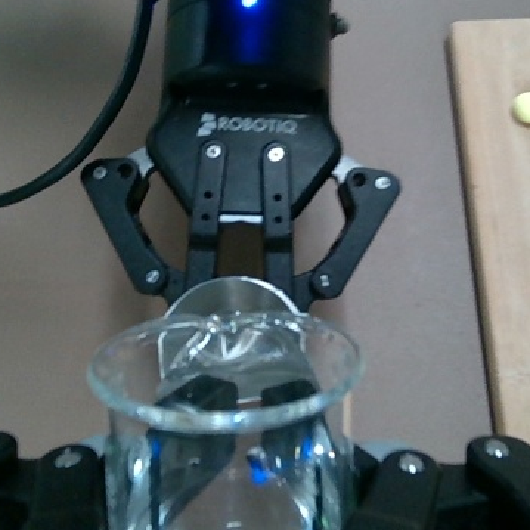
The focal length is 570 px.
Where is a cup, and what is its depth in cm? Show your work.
Pixel: (231, 449)
Opposite edges: (109, 432), (346, 432)
Size in the image = 346 - 109 = 237 px
True size ≈ 4.8 cm
Depth = focal length · true size / size in the image = 570 · 4.8 / 237 = 11.5 cm
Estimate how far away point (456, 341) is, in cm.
32.2
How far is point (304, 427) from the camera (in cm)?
11.2
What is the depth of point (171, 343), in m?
0.142
